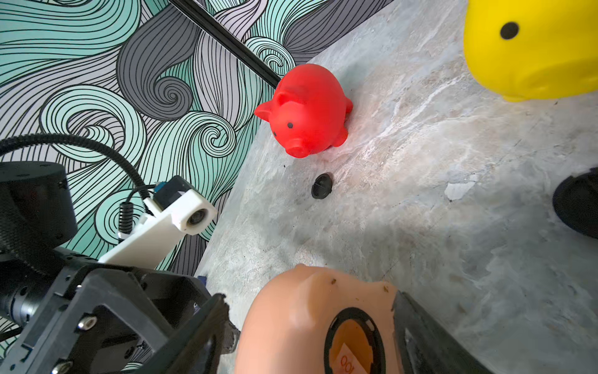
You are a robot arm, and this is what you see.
To be in line with the yellow piggy bank @ (531, 48), the fingertips should slide twelve centimetres right.
The separation between the fingertips and the red piggy bank @ (307, 110) measures twenty-one centimetres.
Along where the gripper points, the separation between its tips and the yellow piggy bank @ (531, 48) is seven centimetres.
